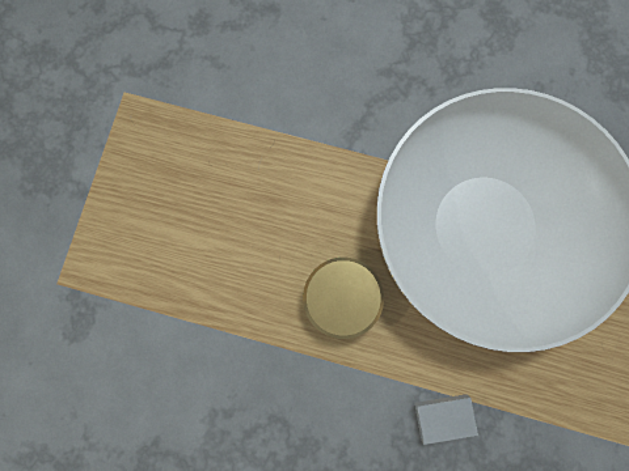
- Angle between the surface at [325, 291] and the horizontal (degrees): 0
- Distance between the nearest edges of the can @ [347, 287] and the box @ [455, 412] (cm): 9.4
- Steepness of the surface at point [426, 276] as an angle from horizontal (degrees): 33
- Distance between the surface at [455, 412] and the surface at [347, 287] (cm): 17.2
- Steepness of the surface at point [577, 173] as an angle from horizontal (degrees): 41
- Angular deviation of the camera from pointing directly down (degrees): 8
